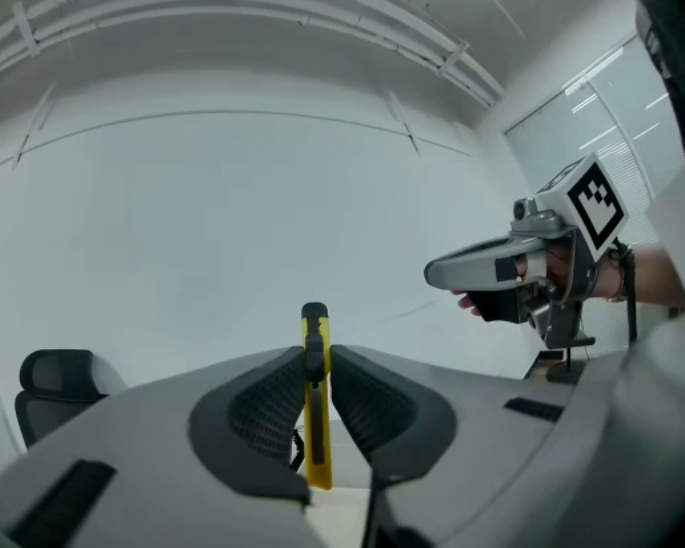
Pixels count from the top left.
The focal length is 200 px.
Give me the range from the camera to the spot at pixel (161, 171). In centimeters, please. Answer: 53
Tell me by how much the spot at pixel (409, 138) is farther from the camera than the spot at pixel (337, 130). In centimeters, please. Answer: 27
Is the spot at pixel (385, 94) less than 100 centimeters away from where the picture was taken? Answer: no
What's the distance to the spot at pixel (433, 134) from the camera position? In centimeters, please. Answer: 138
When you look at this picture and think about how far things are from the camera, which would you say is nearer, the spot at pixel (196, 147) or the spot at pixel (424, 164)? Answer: spot at pixel (196, 147)
